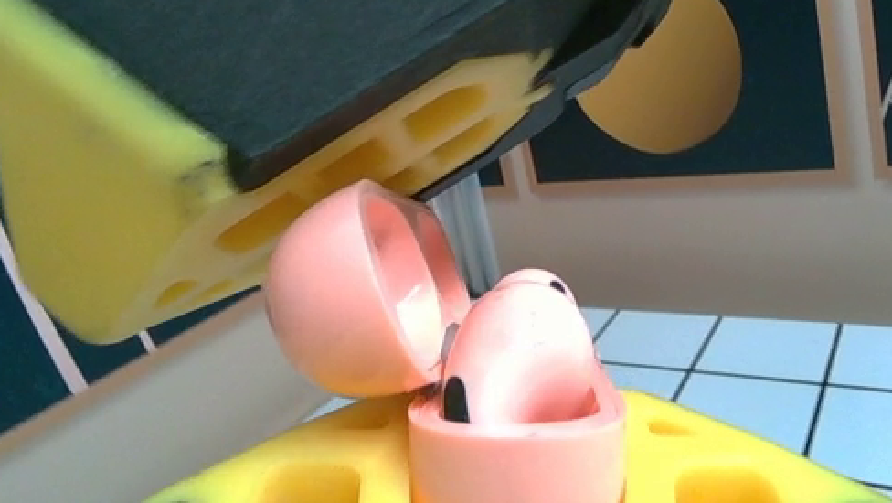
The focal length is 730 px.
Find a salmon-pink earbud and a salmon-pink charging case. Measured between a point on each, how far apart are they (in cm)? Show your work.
Salmon-pink earbud: pixel (523, 352), depth ≈ 7.5 cm
Salmon-pink charging case: pixel (514, 498), depth ≈ 6.7 cm
Gap in the image plane ≈ 1.1 cm
Depth gap = 7.5 - 6.7 = 0.8 cm
Distance = √(gap in the image plane² + depth gap²) = √(1.1² + 0.8²) = 1.4 cm
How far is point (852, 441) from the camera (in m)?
0.456
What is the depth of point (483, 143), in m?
0.103
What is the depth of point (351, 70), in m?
0.065
